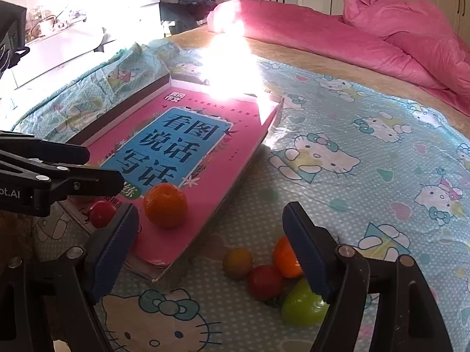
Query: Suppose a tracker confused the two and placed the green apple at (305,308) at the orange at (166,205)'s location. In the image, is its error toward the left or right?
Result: Left
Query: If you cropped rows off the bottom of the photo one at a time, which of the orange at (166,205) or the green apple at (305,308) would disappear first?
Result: The green apple
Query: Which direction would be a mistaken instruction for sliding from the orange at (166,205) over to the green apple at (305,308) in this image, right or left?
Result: Left
